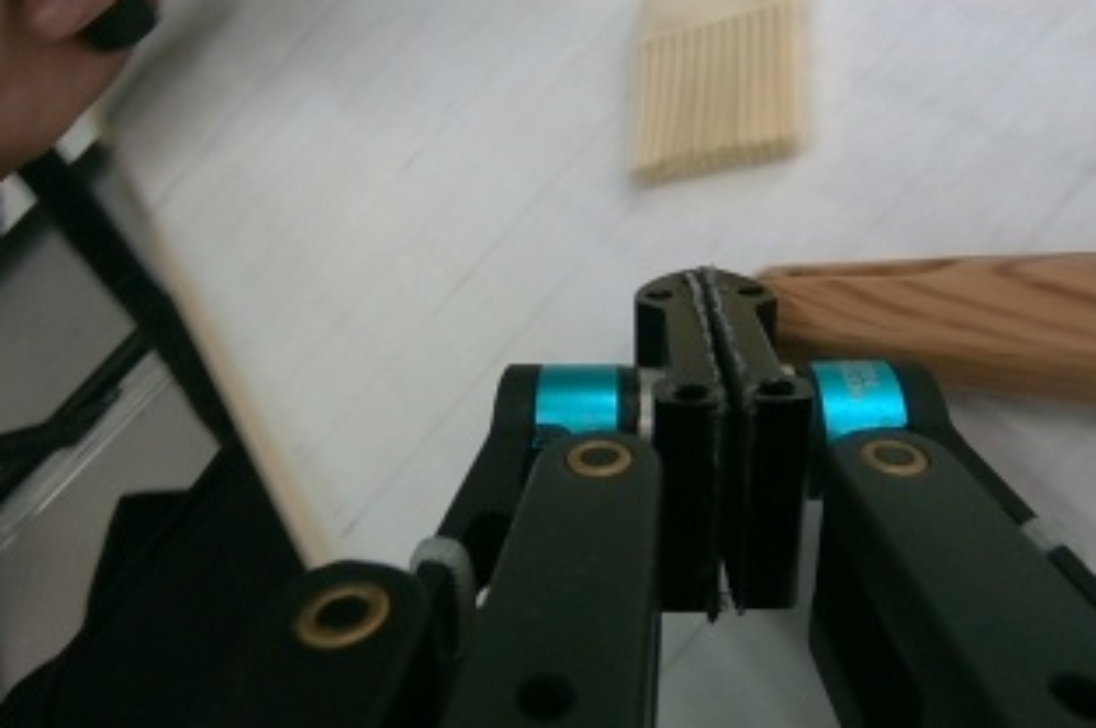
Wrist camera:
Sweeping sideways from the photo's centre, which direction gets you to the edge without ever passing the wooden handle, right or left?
left
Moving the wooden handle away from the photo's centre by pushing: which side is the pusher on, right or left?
left
